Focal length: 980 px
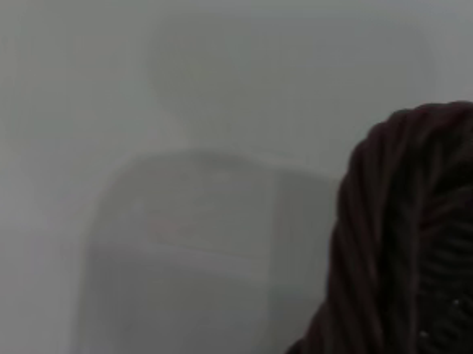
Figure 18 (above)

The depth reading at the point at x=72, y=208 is 0.262 meters.
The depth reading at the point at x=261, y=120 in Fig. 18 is 0.280 meters.
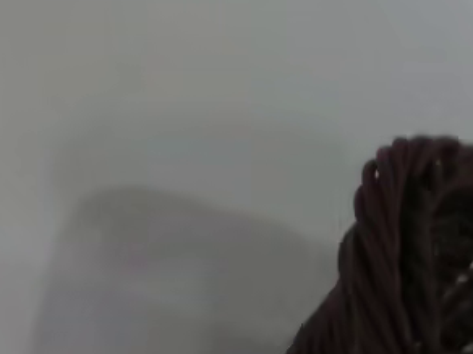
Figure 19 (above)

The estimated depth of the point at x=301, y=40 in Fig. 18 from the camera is 0.294 meters.
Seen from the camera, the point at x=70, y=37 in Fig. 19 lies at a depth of 0.312 meters.
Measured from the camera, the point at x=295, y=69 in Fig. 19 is 0.324 meters away.
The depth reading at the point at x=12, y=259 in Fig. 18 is 0.253 meters.
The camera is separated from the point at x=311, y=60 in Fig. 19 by 0.328 meters.
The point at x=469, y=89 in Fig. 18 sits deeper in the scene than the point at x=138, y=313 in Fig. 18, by 0.043 meters.
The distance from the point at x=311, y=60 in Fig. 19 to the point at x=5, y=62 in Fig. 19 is 0.100 meters.
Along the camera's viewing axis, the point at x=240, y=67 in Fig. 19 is 0.320 meters out.
